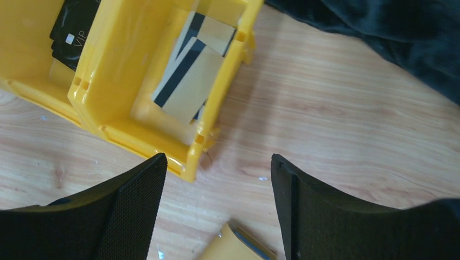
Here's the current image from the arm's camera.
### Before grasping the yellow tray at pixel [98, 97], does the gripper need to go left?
Yes

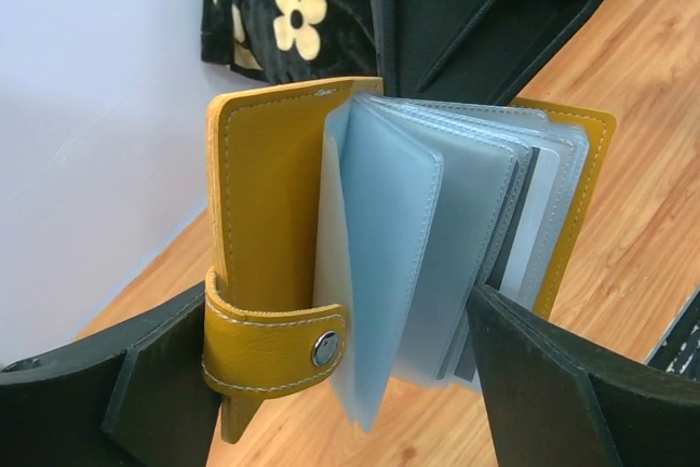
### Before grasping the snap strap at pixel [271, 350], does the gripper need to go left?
Yes

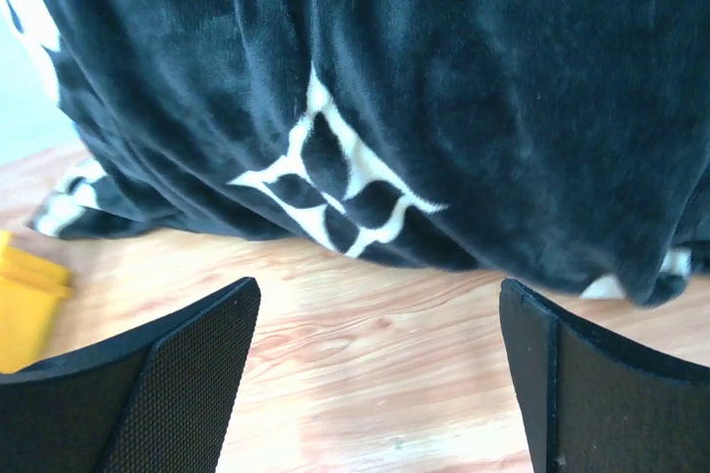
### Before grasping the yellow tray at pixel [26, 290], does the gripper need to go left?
Yes

